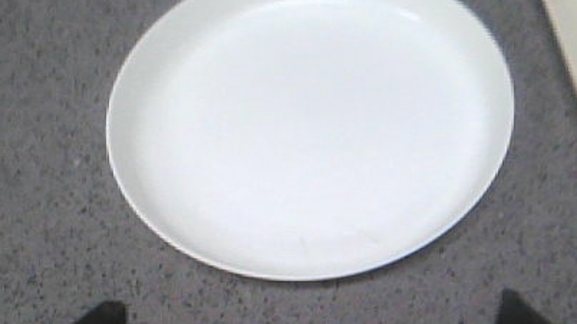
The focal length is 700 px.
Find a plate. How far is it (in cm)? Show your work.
Pixel: (309, 118)
Endpoints: (106, 119), (511, 119)
Size in pixels = 511 - 106 = 405 px
Real size: about 18.4 cm
Depth = focal length * real size / size in pixels = 700 * 18.4 / 405 = 31.8 cm
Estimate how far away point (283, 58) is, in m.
0.364
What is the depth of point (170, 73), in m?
0.355
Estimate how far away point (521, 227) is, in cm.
30.1
